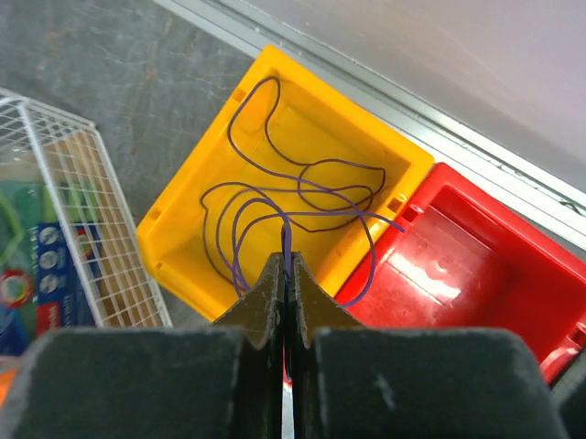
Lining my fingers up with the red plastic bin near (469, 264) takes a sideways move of 5.4 in right.
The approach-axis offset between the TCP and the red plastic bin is 2.5 in.
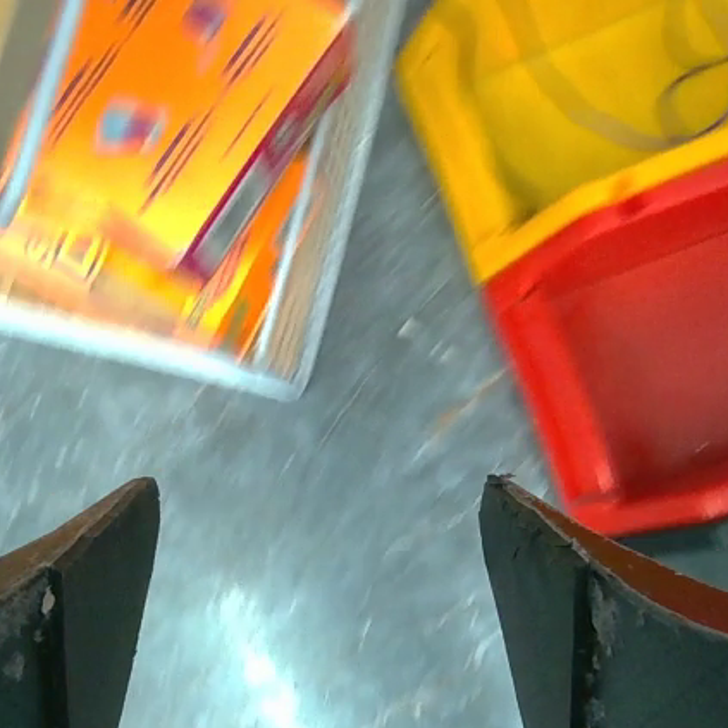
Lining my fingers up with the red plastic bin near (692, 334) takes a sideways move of 6.9 in right.
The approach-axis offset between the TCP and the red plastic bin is 5.7 in.
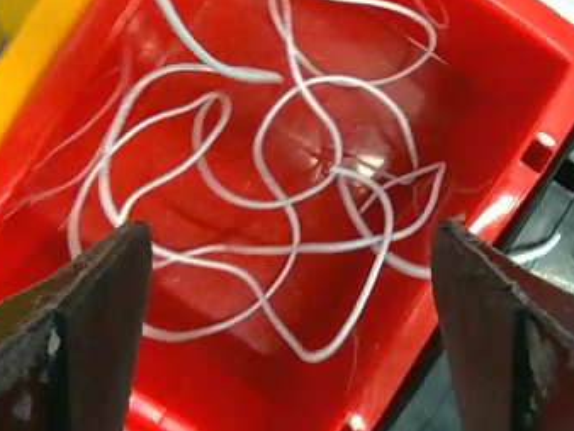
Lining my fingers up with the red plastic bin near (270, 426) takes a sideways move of 0.3 in left.
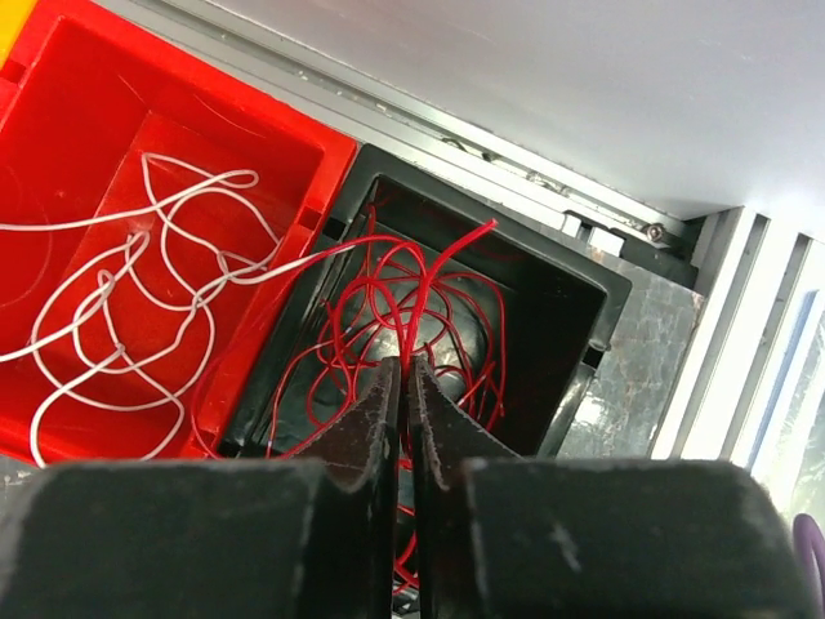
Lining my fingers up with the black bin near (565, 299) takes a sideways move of 2.9 in right.
